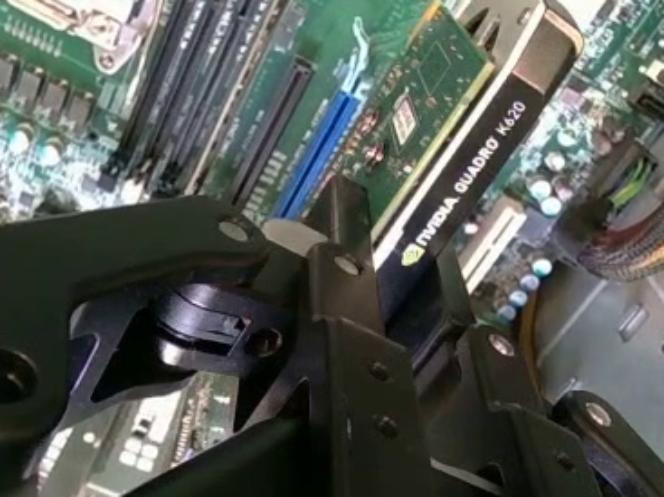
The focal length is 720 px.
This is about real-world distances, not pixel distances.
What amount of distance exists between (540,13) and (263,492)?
89mm

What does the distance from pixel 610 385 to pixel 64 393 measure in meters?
0.224

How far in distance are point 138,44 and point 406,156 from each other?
0.558 feet

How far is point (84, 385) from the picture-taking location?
0.303 ft

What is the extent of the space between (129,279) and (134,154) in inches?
8.38

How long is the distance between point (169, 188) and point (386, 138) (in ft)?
0.542

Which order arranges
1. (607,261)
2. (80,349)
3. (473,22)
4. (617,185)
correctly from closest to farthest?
(80,349), (473,22), (607,261), (617,185)

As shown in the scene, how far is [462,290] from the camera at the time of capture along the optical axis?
0.446 ft

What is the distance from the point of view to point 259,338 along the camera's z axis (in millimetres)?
113

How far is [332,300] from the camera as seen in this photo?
107mm

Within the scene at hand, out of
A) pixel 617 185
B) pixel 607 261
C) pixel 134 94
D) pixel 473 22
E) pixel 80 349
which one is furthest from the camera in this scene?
pixel 134 94

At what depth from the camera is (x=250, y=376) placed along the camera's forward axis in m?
0.114

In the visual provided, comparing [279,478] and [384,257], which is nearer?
[279,478]

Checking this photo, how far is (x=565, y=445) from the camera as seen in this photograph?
0.311ft

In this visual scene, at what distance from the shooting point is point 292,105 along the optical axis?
282 millimetres

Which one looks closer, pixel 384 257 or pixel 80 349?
pixel 80 349

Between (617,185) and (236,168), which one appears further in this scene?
(236,168)

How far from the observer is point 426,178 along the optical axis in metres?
0.131

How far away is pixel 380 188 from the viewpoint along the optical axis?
0.460 feet

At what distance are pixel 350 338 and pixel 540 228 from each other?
0.728 ft

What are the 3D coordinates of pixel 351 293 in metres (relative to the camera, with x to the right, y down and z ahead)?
(0.003, 0.007, 0.111)

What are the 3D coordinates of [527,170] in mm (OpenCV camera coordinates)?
(80, -32, 293)

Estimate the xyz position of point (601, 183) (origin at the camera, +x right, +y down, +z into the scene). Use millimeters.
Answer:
(105, -25, 276)
